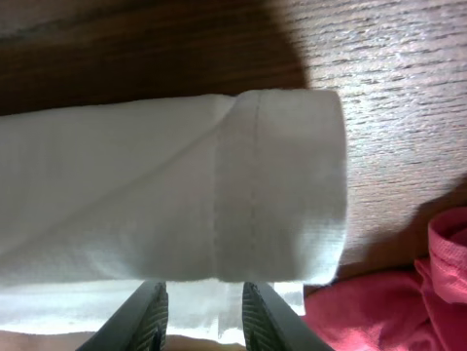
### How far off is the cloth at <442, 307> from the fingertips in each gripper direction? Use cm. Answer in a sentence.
Using the gripper's own axes, the move from the fingertips to the cloth at <442, 307> is 10.1 centimetres right, 3.5 centimetres down and 2.6 centimetres forward.

